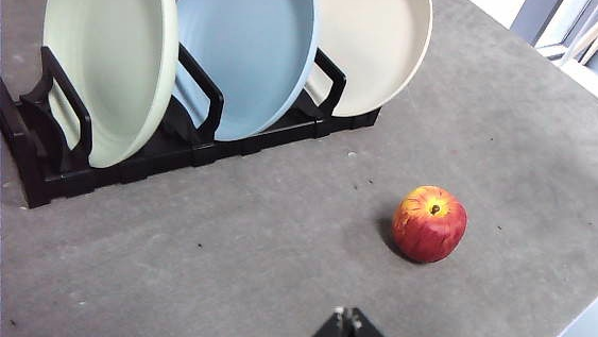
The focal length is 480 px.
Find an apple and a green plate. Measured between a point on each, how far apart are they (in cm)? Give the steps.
Apple: at (430, 223), depth ≈ 45.8 cm
Green plate: at (112, 59), depth ≈ 42.8 cm
Offset in the image plane ≈ 32.1 cm
Depth offset = 45.8 − 42.8 = 3.0 cm
Straight-line distance = √(offset in the image plane² + depth offset²) = √(32.1² + 3.0²) = 32.2 cm
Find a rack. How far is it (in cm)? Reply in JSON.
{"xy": [64, 167], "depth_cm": 41.1}
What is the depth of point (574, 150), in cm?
77.0
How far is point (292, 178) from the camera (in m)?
0.524
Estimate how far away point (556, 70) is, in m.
0.963
